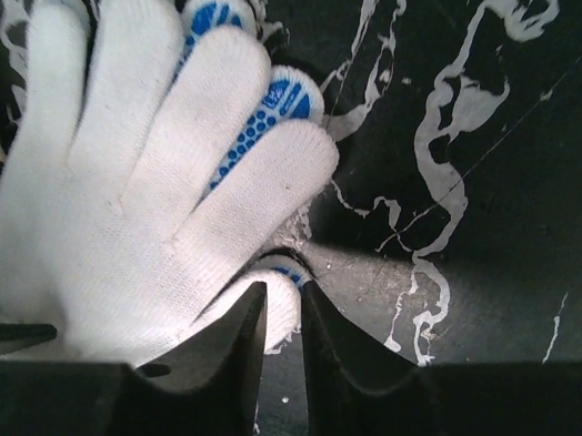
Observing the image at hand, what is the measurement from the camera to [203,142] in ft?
0.509

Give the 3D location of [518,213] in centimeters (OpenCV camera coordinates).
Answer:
(7.9, -0.1, 15.0)

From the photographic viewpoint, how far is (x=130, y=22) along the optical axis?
14.9cm

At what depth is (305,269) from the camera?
178 mm

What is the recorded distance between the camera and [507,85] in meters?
0.139

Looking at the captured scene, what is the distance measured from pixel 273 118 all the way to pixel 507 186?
0.084 meters

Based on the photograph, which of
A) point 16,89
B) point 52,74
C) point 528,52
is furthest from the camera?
point 16,89

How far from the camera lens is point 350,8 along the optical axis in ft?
0.472

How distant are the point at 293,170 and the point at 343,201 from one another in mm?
26

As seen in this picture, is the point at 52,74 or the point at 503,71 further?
the point at 52,74

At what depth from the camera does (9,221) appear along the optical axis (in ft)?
0.613

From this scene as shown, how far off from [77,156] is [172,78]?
52 mm

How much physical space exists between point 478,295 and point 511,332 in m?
0.020

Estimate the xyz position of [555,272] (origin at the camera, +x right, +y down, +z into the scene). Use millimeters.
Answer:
(94, 19, 153)

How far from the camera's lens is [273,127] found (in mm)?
151

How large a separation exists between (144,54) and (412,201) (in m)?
0.107

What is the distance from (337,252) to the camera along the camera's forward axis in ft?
0.564

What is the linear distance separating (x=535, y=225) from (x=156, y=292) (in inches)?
5.77

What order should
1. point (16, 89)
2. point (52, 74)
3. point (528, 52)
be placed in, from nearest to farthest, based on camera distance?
point (528, 52) → point (52, 74) → point (16, 89)

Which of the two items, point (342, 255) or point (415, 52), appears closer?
point (415, 52)

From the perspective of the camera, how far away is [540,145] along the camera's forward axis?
14.2 centimetres

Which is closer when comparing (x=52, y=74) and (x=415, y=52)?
(x=415, y=52)

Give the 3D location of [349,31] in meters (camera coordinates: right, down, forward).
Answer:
(0.019, -0.062, 0.146)
